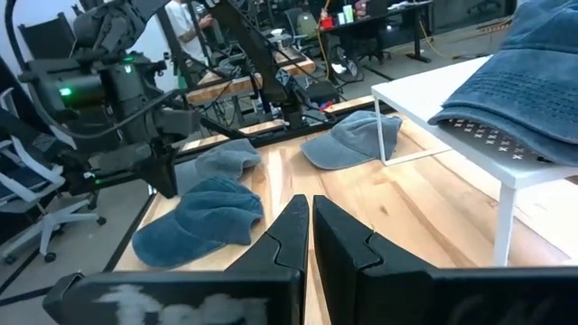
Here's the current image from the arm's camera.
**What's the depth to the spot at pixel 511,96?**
0.209 m

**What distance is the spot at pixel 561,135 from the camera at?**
0.198 m

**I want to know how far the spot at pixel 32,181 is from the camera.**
2.122 m

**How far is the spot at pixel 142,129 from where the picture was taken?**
0.377 m

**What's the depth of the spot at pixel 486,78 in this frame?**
0.239 m

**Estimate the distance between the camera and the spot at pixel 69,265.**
2.023 m

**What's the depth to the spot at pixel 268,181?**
0.620 m

